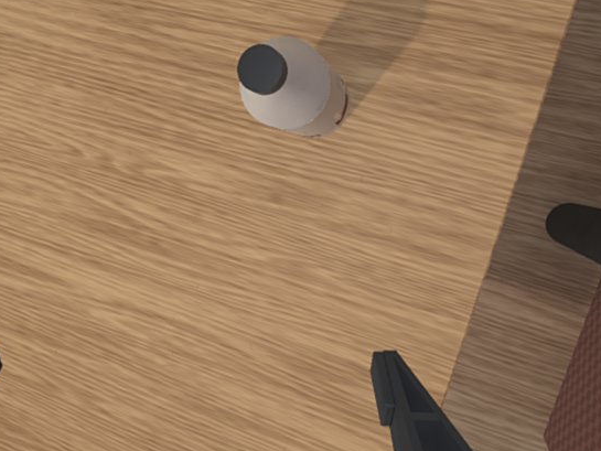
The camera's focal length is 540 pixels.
Depth-wise, of the point at (68, 256) and the bottle @ (292, 87), the nearer is the bottle @ (292, 87).
Looking at the point at (371, 40) and the point at (458, 414), the one further back is the point at (458, 414).
The real-world distance between the bottle @ (292, 87) and the point at (458, 414) is approximately 111.8 centimeters.
